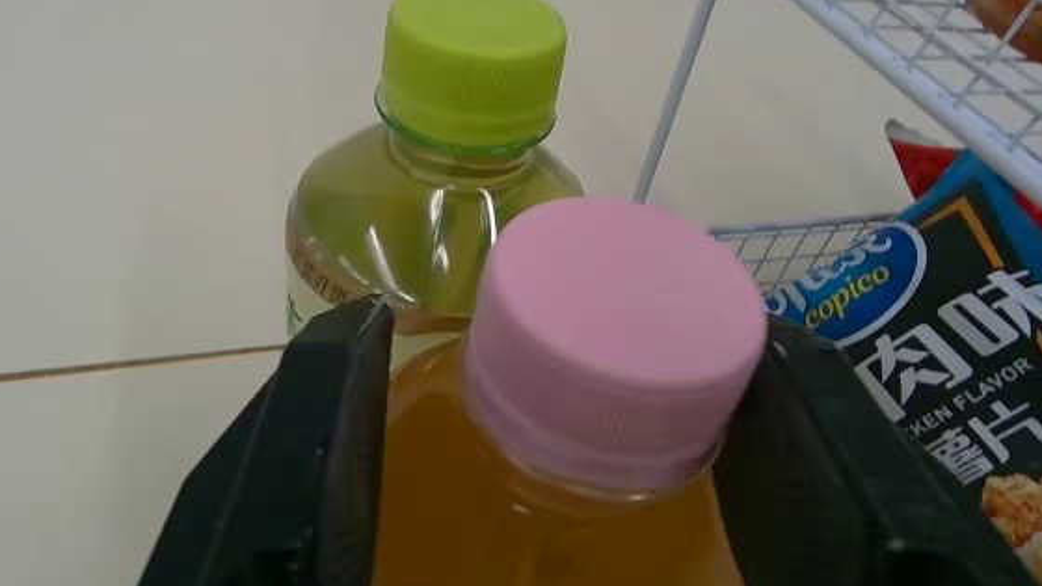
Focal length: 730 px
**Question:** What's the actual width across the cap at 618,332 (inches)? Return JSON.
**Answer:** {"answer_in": 1.1}

